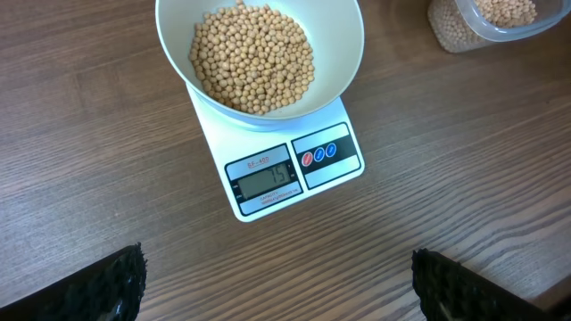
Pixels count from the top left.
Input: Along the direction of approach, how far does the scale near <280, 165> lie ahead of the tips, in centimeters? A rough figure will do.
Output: Approx. 20 centimeters
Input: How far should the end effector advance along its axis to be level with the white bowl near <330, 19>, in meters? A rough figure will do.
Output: Approx. 0.24 meters
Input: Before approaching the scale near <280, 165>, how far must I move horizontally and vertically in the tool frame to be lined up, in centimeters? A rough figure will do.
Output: Left 1 centimeter; down 6 centimeters
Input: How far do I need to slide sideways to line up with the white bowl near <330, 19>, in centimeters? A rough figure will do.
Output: Right 4 centimeters
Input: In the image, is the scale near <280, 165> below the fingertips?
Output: No
